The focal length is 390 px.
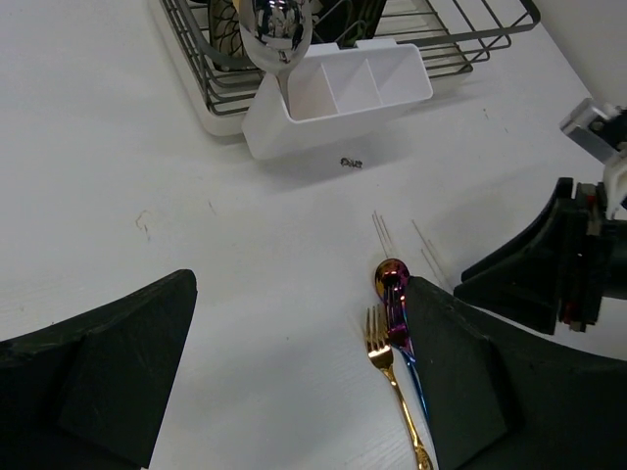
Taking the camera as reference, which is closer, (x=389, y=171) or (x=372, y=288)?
(x=372, y=288)

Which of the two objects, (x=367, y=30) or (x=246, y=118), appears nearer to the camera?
(x=246, y=118)

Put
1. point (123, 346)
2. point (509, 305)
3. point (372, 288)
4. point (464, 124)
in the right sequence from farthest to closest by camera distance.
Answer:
point (464, 124) > point (372, 288) > point (509, 305) > point (123, 346)

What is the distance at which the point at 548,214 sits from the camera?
297mm

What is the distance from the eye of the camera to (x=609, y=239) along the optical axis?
0.794ft

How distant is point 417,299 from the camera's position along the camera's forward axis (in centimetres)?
13.0

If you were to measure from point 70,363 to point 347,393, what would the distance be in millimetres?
320

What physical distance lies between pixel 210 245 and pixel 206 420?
153 mm

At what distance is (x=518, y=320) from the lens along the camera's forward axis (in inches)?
12.06

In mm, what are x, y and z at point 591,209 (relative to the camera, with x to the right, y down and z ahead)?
(186, -20, 255)

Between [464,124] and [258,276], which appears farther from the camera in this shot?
[464,124]

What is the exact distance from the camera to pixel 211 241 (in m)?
0.368

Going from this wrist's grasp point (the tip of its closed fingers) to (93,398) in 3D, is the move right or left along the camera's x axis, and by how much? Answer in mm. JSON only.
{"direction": "left", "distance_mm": 41}

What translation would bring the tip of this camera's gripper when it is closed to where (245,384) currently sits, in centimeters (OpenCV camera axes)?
(-5.3, 11.0, 18.3)

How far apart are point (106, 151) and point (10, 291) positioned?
14.6 cm

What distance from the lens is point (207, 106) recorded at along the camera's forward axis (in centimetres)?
35.9

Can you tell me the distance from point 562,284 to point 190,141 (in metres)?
0.355

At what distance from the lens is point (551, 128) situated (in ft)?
2.039

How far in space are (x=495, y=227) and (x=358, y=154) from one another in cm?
20.6

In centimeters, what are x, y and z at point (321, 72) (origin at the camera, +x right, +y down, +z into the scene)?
(0.7, -13.4, 31.0)

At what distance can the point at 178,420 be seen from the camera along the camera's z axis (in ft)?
1.006

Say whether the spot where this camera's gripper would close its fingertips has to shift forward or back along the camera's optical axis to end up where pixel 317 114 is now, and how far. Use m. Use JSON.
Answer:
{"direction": "forward", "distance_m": 0.172}

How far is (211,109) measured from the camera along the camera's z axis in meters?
0.357

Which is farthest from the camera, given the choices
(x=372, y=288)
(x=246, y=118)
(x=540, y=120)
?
(x=540, y=120)

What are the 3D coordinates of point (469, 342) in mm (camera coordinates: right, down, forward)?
(35, 24, 87)

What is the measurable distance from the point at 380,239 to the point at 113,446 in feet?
1.207

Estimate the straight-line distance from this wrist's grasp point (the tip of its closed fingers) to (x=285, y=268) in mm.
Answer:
235
